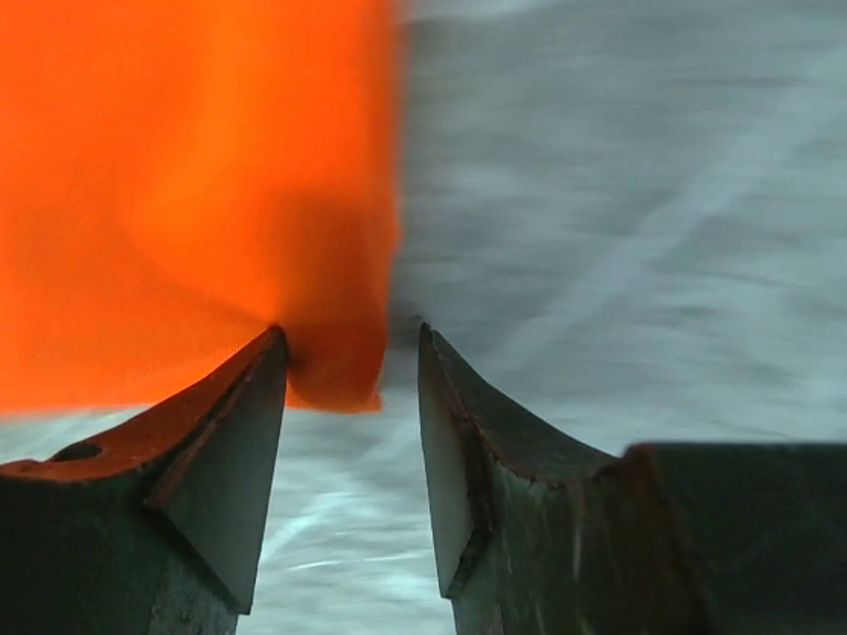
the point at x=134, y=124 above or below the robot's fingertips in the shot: above
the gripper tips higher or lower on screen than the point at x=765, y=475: higher
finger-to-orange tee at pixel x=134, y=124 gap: 7.0 cm
